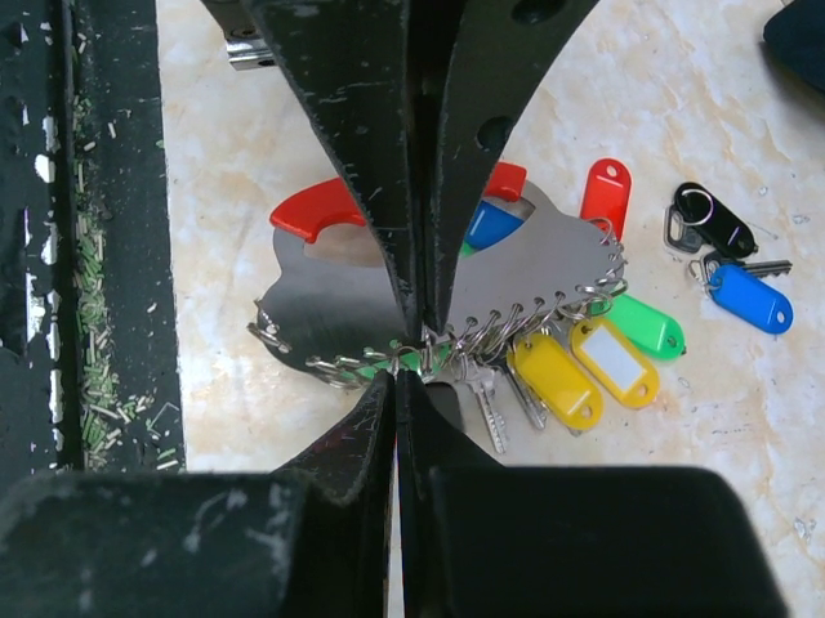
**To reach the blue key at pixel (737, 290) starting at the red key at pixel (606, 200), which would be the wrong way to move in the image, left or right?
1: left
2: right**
1: left

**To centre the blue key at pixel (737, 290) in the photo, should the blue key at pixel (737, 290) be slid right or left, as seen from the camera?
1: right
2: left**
2: left

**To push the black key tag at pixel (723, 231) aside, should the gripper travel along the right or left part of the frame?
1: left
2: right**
2: right

